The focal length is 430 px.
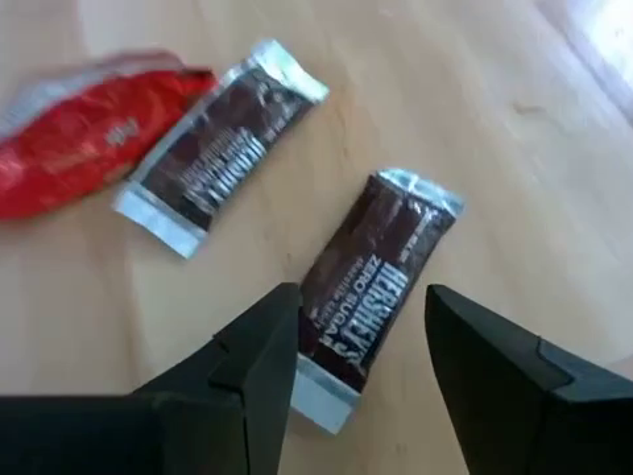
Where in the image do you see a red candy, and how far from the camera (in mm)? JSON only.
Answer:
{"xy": [58, 149], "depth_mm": 133}

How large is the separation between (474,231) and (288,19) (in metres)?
0.114

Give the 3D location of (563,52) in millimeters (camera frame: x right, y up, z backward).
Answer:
(99, 74, -165)

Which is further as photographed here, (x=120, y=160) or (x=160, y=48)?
(x=160, y=48)

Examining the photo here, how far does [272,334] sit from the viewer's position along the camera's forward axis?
3.03 inches

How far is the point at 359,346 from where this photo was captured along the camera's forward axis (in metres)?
0.119

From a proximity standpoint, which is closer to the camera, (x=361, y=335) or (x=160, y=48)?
(x=361, y=335)

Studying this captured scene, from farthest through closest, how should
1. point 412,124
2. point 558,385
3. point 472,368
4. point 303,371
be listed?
point 412,124, point 303,371, point 472,368, point 558,385

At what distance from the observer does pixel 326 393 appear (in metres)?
0.116

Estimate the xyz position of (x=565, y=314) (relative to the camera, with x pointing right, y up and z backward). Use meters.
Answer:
(0.074, -0.023, -0.124)

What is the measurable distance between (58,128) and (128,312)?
0.060 m

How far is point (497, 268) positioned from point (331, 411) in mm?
66

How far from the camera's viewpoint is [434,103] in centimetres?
15.6

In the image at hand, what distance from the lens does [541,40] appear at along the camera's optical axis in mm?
168

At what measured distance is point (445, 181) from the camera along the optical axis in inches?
5.63

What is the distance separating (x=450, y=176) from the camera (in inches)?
5.66

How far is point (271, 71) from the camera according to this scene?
5.97 inches

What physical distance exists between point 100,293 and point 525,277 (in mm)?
129
